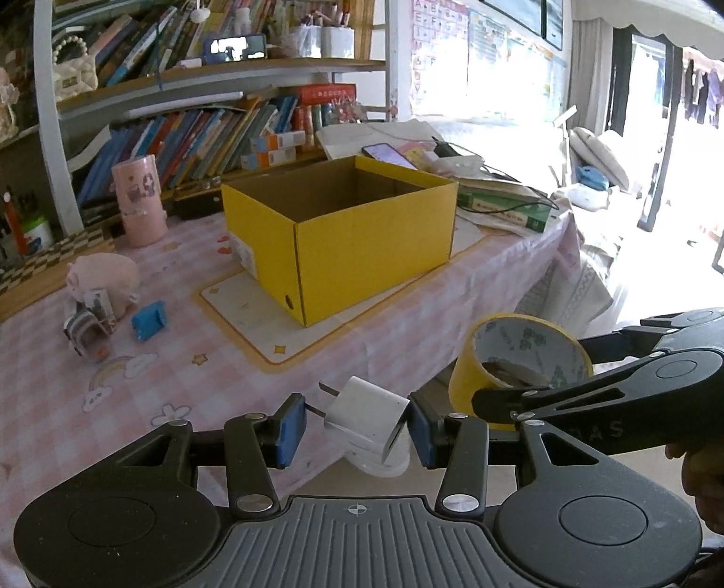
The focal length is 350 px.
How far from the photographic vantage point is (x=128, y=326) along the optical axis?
372mm

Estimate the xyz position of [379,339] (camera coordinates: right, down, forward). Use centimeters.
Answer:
(1.9, 4.9, 37.7)

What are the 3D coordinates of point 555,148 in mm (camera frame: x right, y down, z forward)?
(1403, -1076, 2123)

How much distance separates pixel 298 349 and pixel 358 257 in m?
0.115

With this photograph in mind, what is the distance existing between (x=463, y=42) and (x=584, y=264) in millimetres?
1451

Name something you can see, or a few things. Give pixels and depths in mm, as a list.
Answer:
- blue clip (147, 321): 349 mm
- small toy (88, 324): 288 mm
- tape roll (522, 363): 239 mm
- white charger plug (369, 409): 131 mm
- pink cup (138, 199): 526 mm
- pink checked tablecloth (178, 382): 301 mm

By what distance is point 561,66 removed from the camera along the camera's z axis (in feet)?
7.831

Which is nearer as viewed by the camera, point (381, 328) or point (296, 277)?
point (296, 277)

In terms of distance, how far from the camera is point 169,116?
0.671 m

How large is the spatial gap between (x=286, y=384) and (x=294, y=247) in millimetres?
126

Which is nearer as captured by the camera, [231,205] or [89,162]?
[231,205]

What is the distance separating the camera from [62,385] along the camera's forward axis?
11.07 inches

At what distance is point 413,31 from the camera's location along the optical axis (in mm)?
1274

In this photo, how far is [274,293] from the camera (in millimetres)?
412

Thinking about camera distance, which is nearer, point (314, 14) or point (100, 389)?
point (100, 389)

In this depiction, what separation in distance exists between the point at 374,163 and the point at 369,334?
30.3 cm

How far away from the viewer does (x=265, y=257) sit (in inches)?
15.58

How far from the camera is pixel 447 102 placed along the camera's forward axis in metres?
1.622
